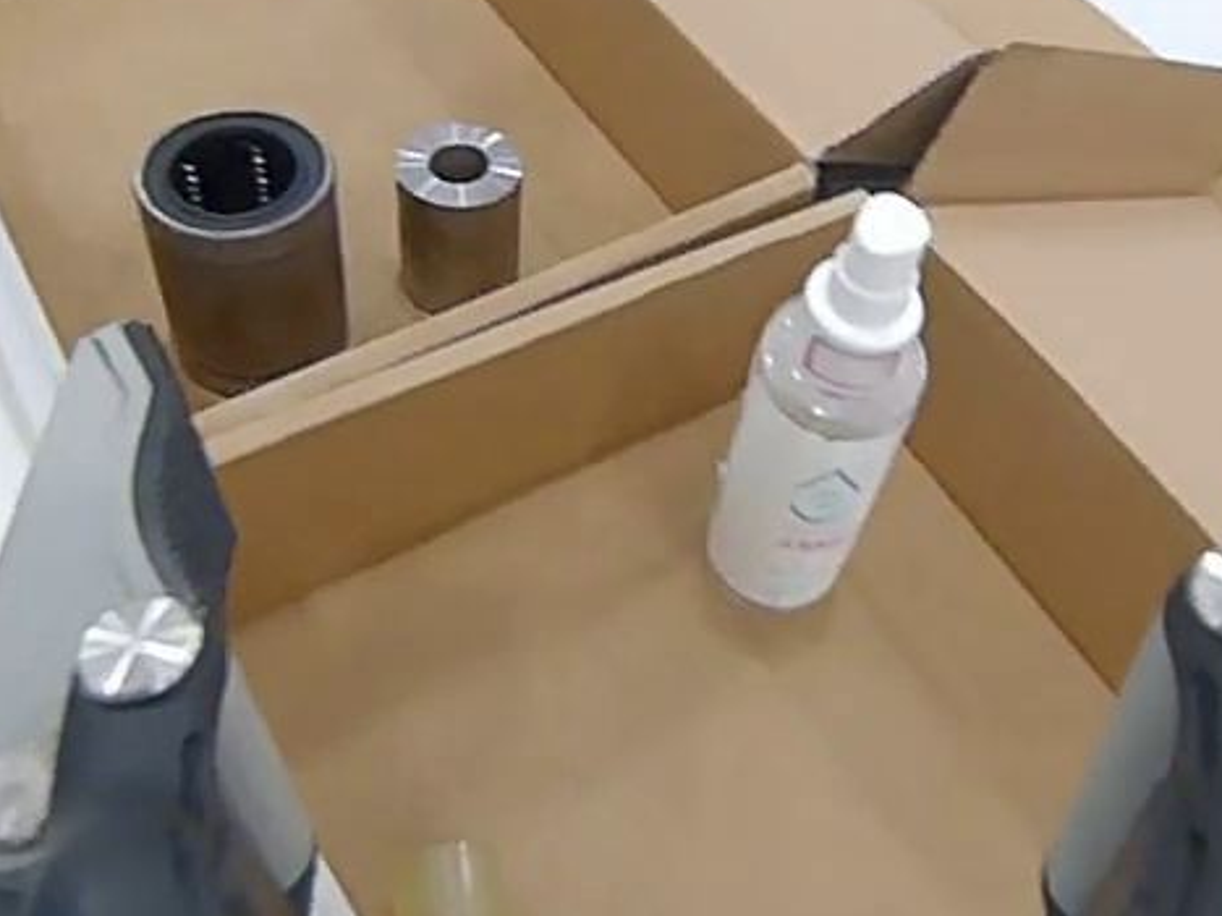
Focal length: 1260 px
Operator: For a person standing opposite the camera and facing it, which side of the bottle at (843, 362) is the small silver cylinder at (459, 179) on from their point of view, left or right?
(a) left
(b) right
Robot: b
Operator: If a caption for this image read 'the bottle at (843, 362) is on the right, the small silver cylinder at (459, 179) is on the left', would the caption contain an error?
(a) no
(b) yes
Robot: a
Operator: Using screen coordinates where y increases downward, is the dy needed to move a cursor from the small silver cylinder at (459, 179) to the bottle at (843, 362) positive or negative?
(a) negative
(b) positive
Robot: b
